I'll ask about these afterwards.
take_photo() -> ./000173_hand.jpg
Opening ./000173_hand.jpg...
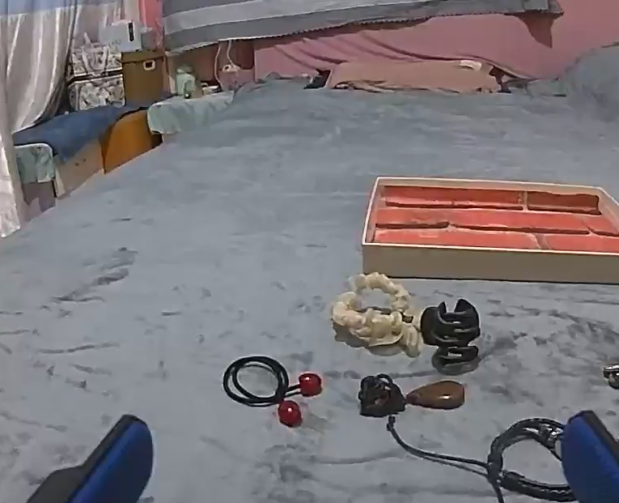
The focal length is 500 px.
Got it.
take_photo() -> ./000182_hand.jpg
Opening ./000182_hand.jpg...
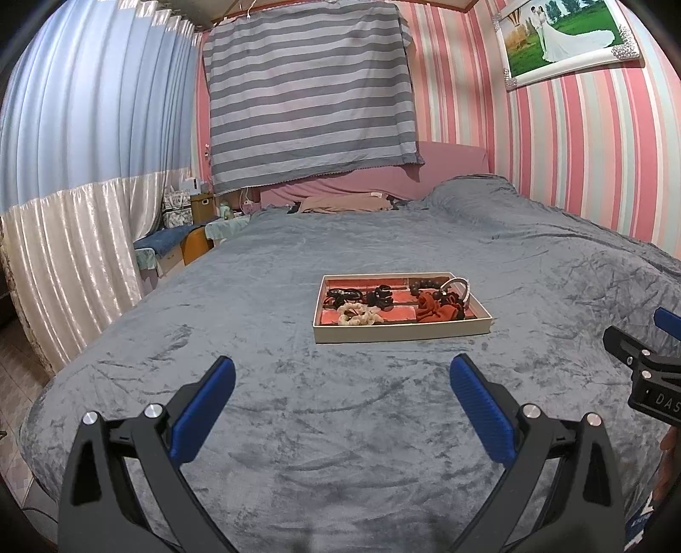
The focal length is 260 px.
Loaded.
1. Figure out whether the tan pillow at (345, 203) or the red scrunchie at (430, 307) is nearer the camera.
The red scrunchie
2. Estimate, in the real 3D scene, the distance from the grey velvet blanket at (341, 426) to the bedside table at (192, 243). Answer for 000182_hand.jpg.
80.3 inches
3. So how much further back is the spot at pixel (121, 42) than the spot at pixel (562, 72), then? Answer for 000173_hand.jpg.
11.7 inches
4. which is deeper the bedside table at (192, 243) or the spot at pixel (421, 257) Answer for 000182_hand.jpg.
The bedside table at (192, 243)
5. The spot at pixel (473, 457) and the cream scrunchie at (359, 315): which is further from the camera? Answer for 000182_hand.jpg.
The cream scrunchie at (359, 315)
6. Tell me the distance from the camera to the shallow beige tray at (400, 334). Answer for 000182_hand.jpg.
17.2 inches
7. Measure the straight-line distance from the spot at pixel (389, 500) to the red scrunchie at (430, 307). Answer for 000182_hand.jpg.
13.6 inches
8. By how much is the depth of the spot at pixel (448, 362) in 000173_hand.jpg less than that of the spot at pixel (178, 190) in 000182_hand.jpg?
63.9 inches
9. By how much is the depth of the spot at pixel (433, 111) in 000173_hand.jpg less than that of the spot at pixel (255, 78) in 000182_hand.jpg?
11.3 inches
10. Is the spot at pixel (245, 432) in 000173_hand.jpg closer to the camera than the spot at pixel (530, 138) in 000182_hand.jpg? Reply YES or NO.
YES
